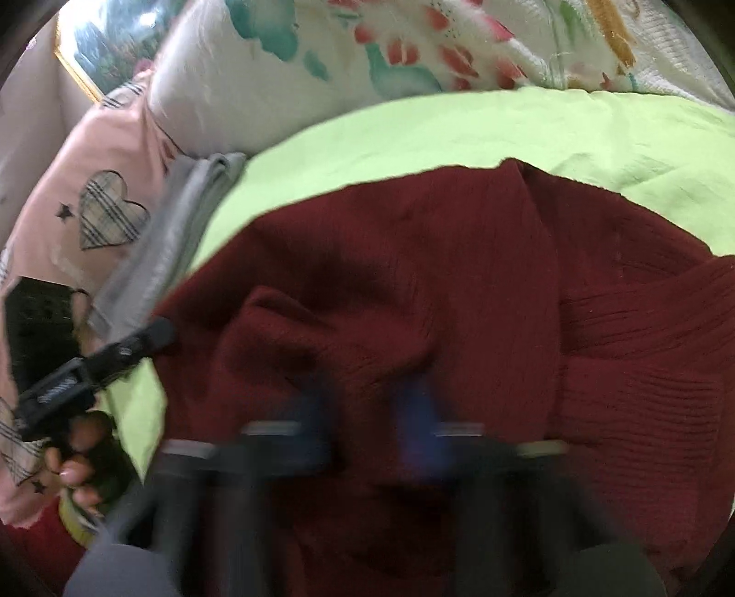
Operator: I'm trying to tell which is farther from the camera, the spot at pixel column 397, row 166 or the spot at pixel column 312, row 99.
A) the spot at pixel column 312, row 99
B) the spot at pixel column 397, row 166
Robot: A
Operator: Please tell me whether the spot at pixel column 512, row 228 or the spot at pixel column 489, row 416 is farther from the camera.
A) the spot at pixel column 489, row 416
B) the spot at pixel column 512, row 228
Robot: B
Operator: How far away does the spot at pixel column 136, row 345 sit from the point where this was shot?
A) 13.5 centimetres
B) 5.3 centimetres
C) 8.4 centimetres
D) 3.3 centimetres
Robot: A
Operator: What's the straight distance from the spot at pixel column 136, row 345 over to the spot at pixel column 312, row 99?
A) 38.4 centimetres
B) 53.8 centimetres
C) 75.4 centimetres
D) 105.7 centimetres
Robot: A
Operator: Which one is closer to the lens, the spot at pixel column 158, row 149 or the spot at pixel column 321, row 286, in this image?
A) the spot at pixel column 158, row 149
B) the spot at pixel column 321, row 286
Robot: B
